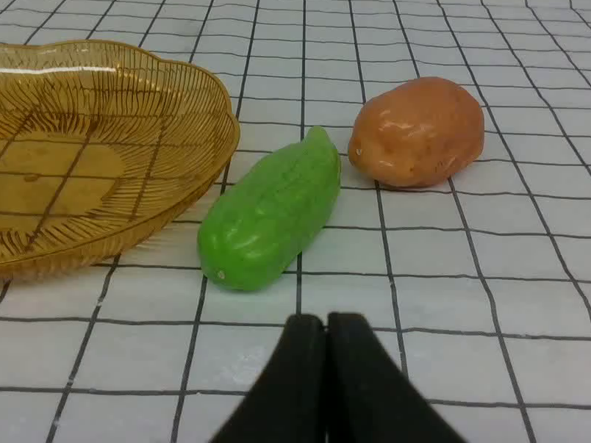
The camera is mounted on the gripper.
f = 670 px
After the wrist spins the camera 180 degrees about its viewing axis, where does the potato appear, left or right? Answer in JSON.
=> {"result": "left"}
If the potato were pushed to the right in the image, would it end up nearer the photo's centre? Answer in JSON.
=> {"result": "no"}
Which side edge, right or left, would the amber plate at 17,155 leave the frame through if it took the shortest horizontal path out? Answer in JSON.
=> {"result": "left"}
